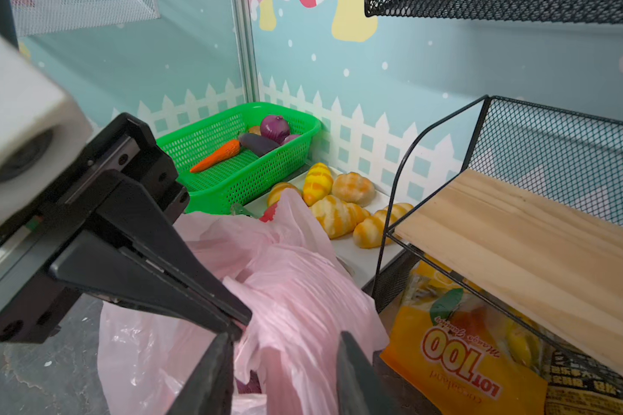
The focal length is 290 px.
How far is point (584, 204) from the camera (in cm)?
34.5
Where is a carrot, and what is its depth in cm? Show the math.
Location: (230, 149)
Endpoints: (191, 172), (240, 144)
Span in the image = √((240 − 191)² + (172 − 144)²) = 56 px
Physical span ≈ 14.1 cm
Distance = focal length × physical span ÷ span in the image = 290 × 14.1 ÷ 56 = 73.0 cm
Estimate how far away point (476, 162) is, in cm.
42.6
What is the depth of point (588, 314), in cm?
20.2
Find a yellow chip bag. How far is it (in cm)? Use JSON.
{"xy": [458, 349], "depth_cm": 27.3}
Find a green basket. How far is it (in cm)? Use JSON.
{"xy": [238, 180], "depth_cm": 52.2}
